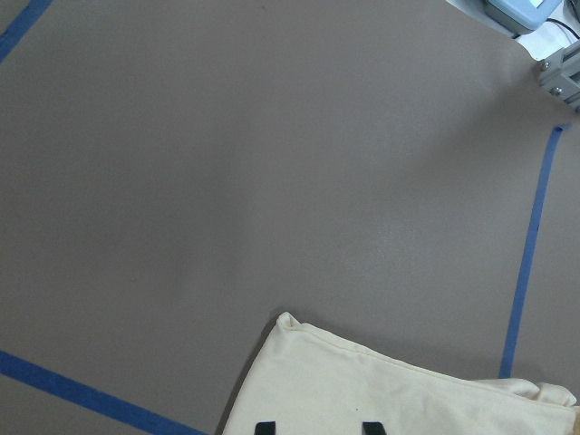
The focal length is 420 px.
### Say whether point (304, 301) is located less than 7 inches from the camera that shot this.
no

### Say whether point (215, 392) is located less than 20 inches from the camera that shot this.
yes

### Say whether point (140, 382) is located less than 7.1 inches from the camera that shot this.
no

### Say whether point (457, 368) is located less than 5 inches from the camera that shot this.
no

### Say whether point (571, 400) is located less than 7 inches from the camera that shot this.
no

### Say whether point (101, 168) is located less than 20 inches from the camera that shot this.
yes

